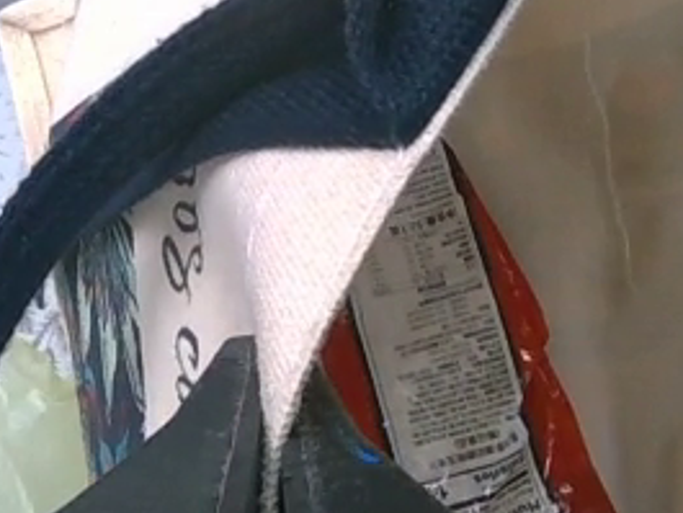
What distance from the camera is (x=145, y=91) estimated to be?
150 mm

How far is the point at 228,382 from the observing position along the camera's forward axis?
0.124 m

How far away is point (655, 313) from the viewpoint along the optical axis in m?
0.389

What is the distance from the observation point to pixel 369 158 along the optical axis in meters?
0.132

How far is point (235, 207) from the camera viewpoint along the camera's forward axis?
145mm

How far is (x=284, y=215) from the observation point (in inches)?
5.32

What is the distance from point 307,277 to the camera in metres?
0.126

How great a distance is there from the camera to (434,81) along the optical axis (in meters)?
0.132

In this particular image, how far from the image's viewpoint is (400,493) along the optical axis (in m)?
0.091
